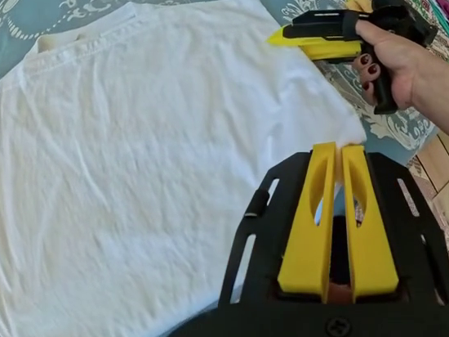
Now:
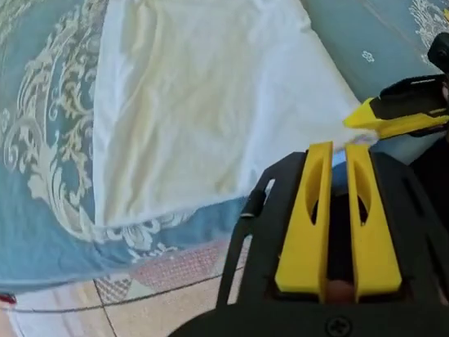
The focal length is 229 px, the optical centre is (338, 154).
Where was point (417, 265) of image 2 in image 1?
on the gripper
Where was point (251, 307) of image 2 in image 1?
on the gripper
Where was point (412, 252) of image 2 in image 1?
on the gripper
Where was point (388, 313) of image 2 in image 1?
on the gripper
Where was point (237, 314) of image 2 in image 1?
on the gripper
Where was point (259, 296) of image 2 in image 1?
on the gripper
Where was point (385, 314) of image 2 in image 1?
on the gripper
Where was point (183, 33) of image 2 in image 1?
out of view
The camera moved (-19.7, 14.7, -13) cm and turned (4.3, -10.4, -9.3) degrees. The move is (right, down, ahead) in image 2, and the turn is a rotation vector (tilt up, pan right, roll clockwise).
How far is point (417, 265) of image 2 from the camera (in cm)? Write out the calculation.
Match in image 1: it moves with the camera, so can't triangulate
Estimated depth ≈ 6.5 cm
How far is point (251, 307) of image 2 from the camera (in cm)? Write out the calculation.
Match in image 1: it moves with the camera, so can't triangulate
Estimated depth ≈ 5.0 cm
